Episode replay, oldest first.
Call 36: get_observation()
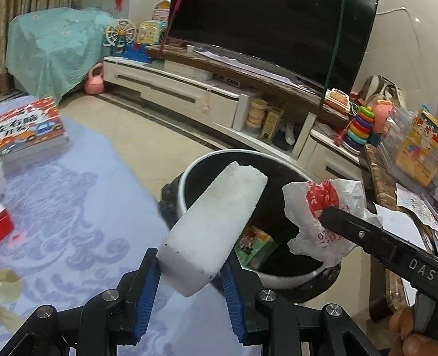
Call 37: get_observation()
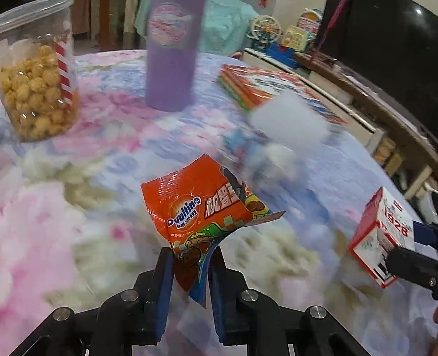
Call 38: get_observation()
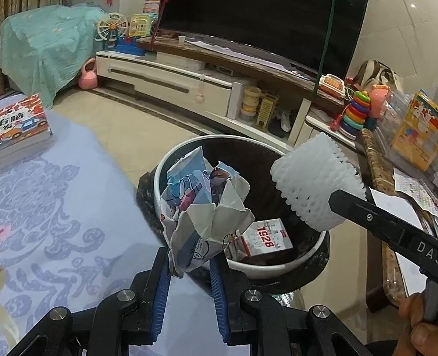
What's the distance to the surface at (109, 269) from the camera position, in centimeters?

16.5

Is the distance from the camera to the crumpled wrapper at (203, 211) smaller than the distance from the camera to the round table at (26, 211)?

yes

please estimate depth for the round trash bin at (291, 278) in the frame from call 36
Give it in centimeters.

18.0

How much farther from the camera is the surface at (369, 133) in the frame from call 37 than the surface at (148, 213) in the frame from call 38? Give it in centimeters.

85.1

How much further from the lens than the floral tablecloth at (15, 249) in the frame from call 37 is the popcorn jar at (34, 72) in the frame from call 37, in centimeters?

3.8

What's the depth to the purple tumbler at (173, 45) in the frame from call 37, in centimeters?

20.9

